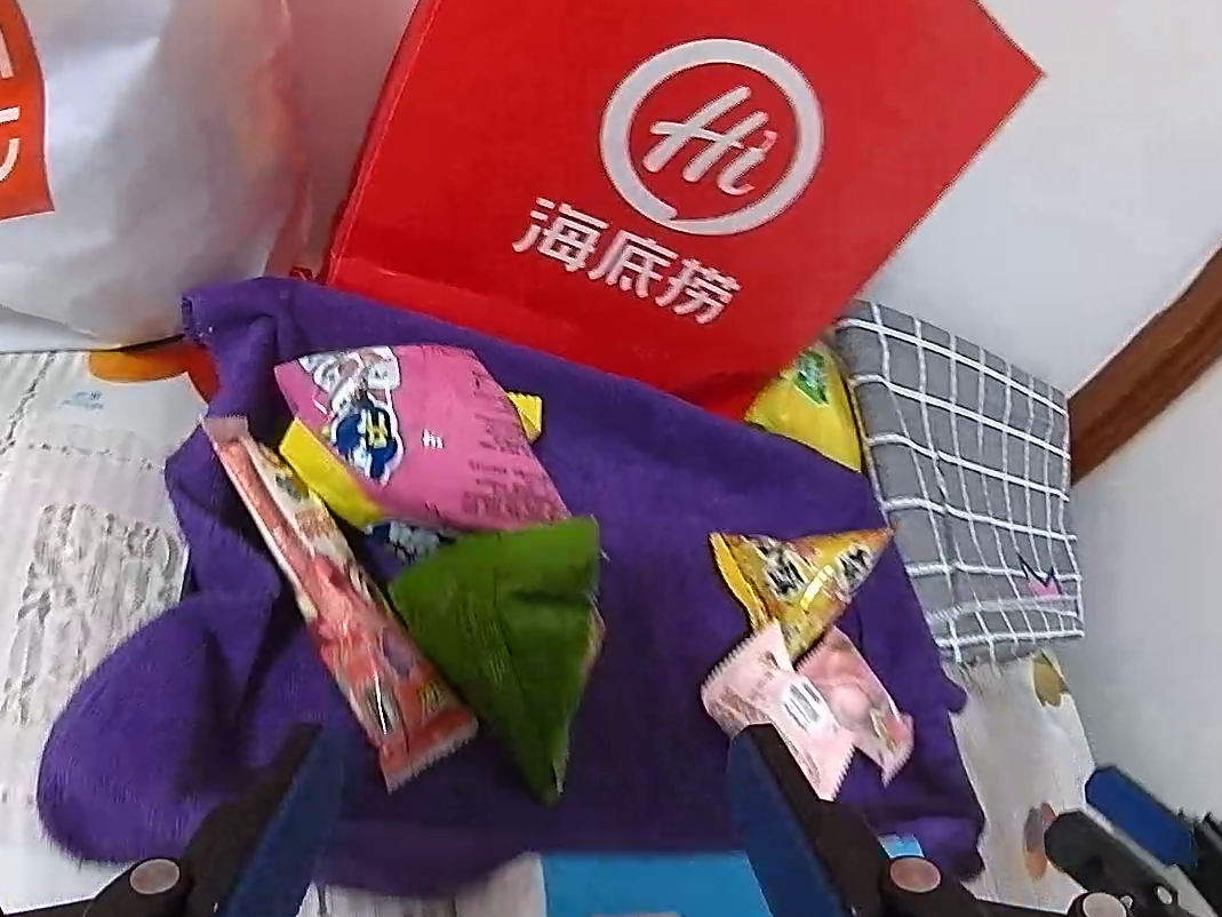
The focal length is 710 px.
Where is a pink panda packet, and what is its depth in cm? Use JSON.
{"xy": [418, 423], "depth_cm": 20.3}
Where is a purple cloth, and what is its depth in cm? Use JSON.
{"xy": [158, 738], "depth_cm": 14.4}
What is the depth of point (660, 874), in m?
0.162
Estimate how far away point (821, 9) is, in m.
0.171
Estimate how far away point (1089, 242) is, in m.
0.387
